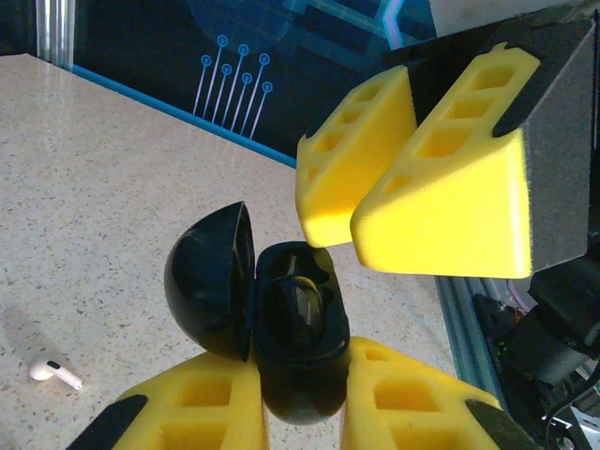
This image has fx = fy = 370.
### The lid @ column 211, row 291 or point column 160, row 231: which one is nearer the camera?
the lid @ column 211, row 291

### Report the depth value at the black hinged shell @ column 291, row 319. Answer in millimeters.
70mm

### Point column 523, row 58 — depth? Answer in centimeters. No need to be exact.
9cm

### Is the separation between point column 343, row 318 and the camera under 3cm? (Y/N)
N

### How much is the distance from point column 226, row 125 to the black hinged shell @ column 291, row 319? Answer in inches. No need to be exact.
25in

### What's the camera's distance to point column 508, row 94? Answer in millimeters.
79mm

